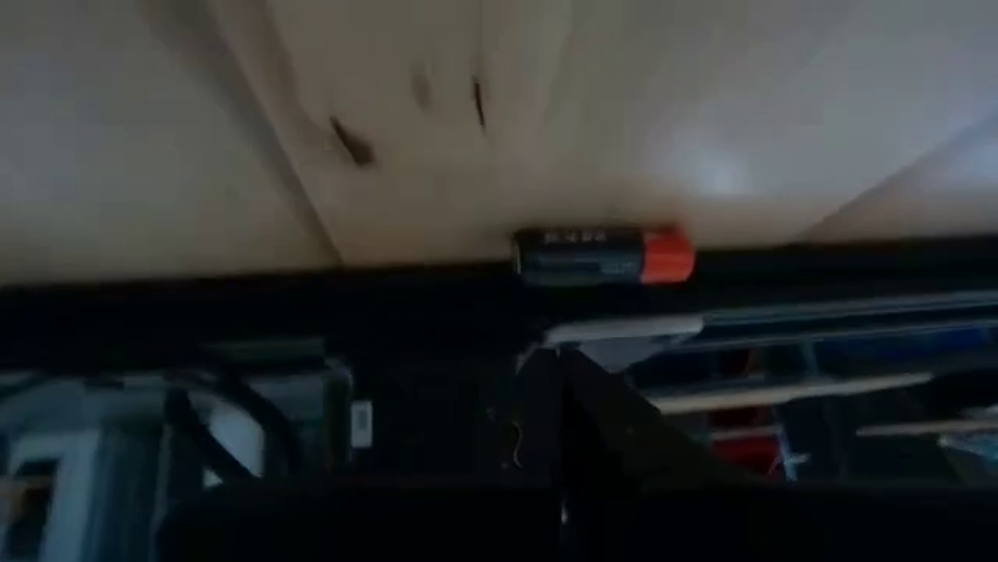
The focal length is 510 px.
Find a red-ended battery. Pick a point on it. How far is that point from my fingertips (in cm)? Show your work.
Where the fingertips would meet: pixel (552, 370), depth ≈ 10.9 cm
Red-ended battery: pixel (566, 256), depth ≈ 13.4 cm
Forward = object depth − fingertip depth = 13.4 − 10.9 = 2.5 cm
Right of the fingertips ≈ 0.6 cm
Down from the fingertips ≈ -2.6 cm
Total distance = √(forward² + right² + down²) = √(2.5² + 0.6² + (-2.6)²) = 3.7 cm
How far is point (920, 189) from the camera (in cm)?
13.5
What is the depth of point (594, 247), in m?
0.136
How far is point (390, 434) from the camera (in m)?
0.138
